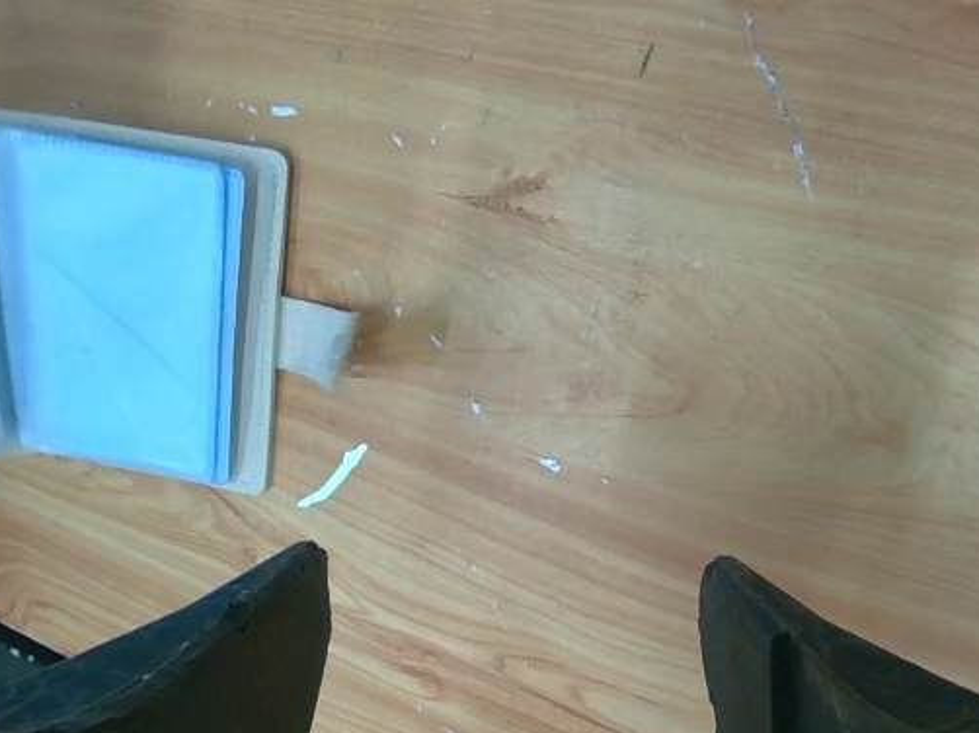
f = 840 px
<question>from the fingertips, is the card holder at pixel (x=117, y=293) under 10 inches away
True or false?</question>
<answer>True.</answer>
